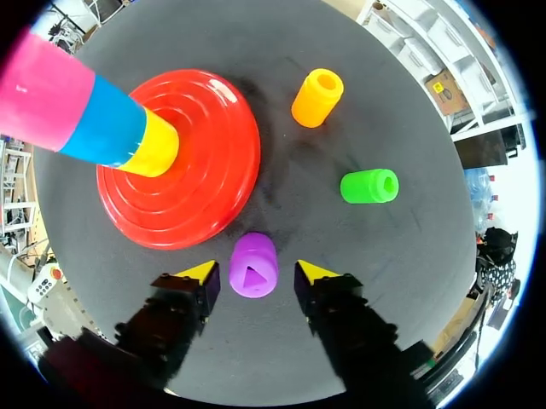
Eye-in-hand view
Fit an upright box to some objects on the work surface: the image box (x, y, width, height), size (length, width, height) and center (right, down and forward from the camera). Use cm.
- orange plastic cylinder: [291, 68, 53, 60], [3.3, 2.8, 5.1], [3.3, -8.1, 12.3] cm
- green plastic cylinder: [340, 169, 59, 35], [2.7, 2.4, 5.1], [7.2, -1.2, 12.8] cm
- purple plastic cylinder: [229, 233, 49, 65], [3.8, 2.9, 4.9], [-1.3, 4.0, 12.6] cm

